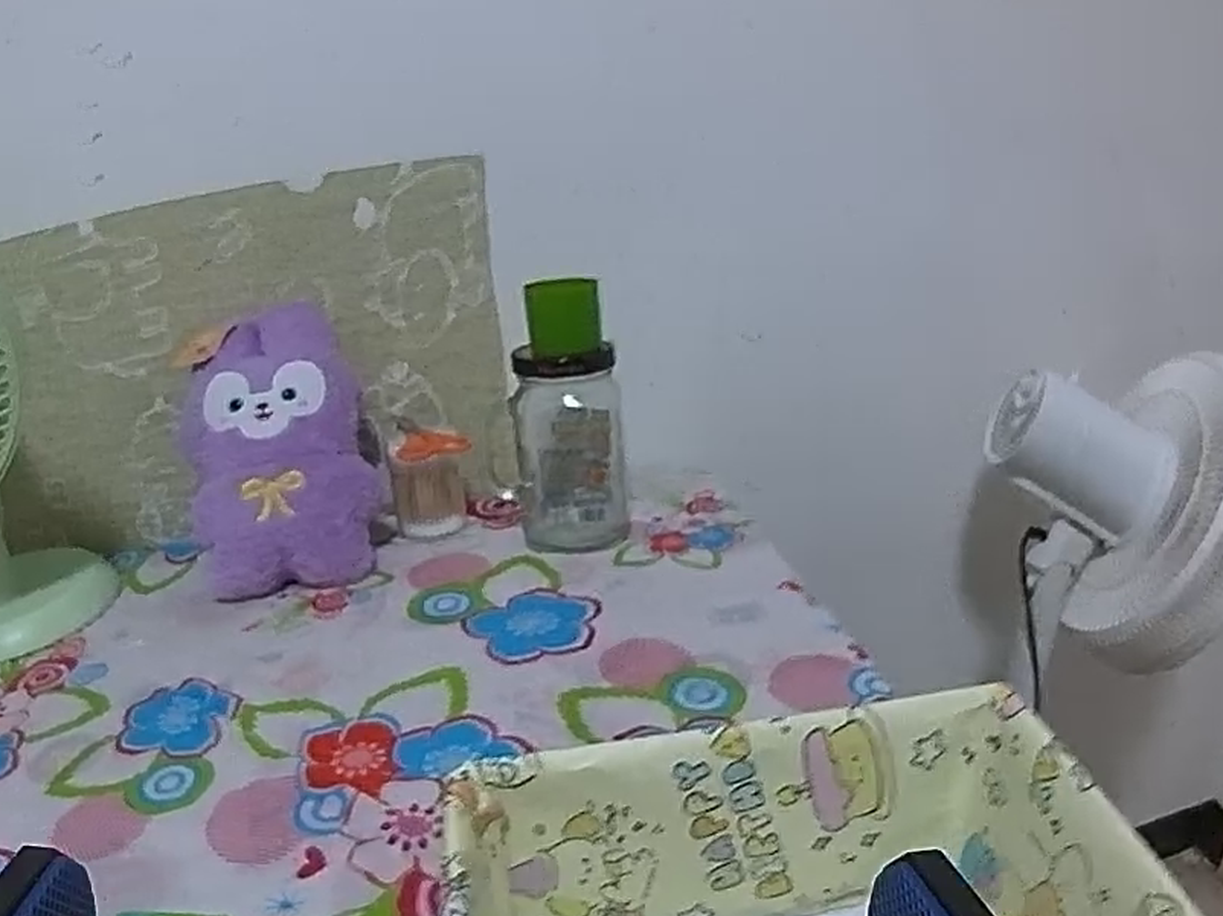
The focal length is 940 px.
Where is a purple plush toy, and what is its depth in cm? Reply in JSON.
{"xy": [287, 499], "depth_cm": 64.1}
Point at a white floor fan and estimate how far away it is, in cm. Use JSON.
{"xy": [1168, 485], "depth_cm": 61.5}
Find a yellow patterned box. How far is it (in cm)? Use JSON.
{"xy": [744, 822], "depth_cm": 29.8}
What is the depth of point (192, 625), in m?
0.63
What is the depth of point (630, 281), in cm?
73.1
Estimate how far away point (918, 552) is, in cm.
85.5
